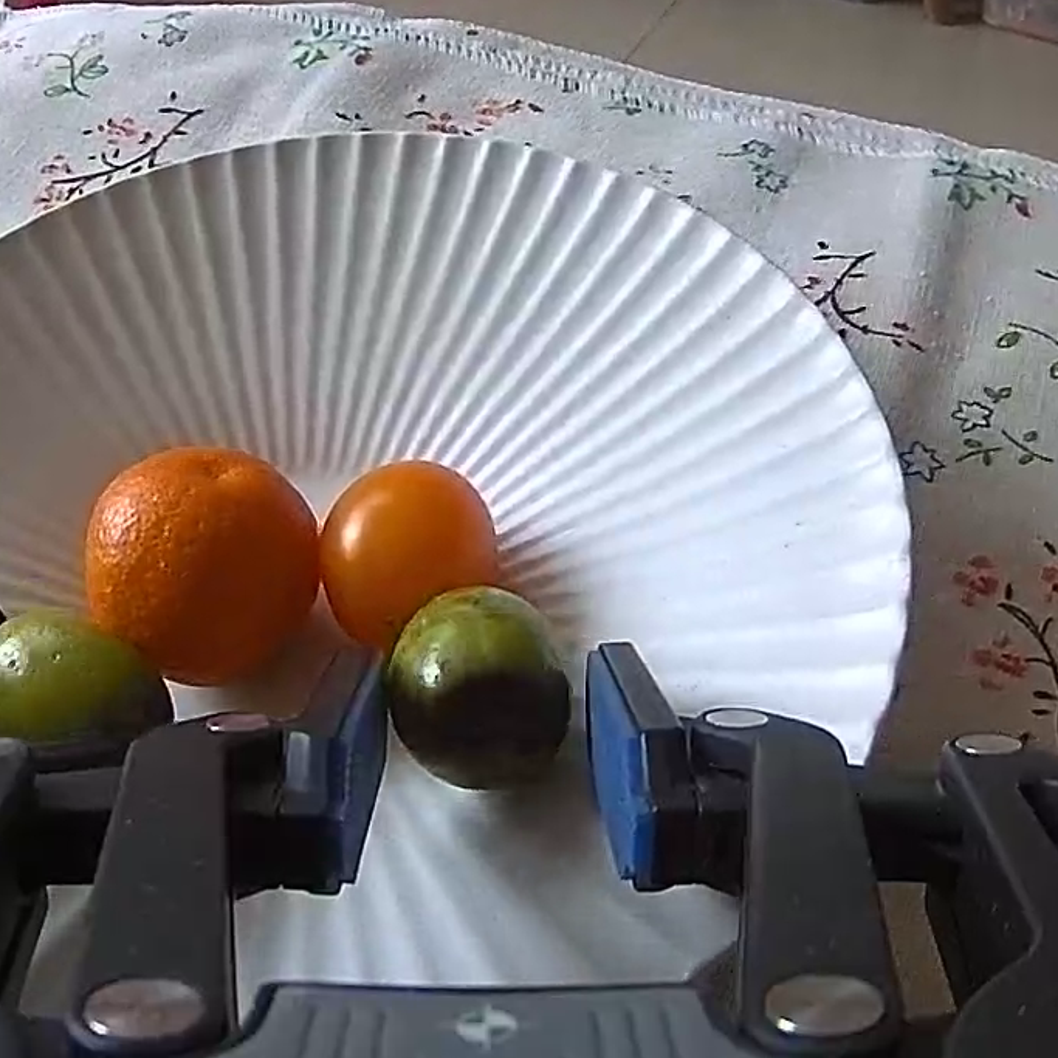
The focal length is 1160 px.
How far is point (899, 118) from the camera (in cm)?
91.1
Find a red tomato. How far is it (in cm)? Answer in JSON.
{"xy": [409, 535], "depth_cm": 18.4}
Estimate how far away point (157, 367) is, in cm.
23.8
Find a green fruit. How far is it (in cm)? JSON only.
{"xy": [477, 680], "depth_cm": 13.9}
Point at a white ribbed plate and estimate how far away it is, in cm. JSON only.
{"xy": [676, 449], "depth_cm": 20.2}
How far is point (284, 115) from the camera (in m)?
0.329
